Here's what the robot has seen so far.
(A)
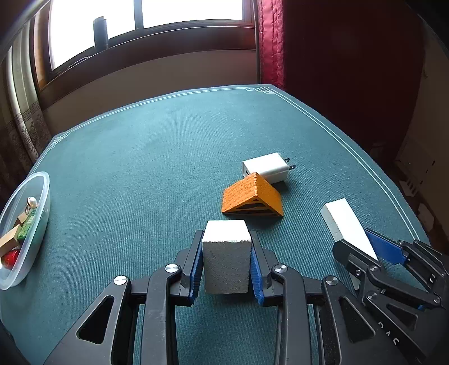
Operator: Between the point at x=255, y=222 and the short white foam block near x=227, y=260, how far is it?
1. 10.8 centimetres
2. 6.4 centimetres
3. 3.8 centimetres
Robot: 2.
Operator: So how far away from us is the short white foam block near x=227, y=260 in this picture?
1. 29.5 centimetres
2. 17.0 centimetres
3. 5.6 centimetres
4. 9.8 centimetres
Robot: 4.
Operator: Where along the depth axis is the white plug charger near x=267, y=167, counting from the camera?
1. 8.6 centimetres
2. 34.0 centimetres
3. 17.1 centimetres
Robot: 3.
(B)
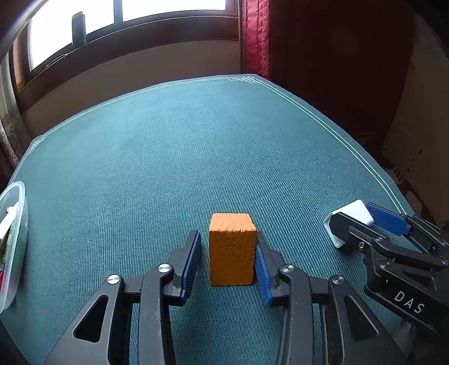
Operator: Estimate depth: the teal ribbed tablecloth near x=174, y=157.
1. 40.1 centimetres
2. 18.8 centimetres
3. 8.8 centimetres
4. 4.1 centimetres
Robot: 2.
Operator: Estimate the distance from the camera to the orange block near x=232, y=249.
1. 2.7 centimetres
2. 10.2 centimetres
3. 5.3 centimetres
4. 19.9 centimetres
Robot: 2.
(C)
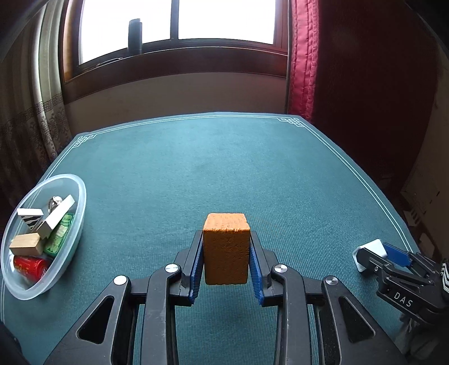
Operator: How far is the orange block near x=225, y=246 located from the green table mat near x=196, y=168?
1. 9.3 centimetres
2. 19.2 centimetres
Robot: 2.
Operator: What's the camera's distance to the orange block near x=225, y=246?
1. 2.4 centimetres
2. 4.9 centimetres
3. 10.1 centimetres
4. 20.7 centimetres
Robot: 3.
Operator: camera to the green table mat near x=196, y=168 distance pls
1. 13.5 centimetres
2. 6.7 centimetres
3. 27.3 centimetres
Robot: 3.
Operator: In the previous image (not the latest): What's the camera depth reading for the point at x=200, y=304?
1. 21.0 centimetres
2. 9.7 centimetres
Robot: 2.
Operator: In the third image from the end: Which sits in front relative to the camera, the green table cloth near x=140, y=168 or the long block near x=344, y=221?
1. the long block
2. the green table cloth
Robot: 1.
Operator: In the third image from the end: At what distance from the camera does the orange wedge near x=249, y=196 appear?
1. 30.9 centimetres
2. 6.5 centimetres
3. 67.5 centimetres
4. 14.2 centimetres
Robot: 4.
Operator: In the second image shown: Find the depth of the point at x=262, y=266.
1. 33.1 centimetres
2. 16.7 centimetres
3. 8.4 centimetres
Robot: 3.
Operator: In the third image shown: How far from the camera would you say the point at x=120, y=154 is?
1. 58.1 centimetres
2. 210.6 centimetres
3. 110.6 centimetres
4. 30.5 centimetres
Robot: 4.
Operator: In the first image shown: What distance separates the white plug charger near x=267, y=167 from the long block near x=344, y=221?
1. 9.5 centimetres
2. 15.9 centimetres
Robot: 1.
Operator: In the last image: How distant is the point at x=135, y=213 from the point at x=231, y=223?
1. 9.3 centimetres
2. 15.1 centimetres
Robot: 2.
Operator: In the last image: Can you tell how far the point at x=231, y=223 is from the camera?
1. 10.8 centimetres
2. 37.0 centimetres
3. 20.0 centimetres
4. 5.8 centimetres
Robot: 1.
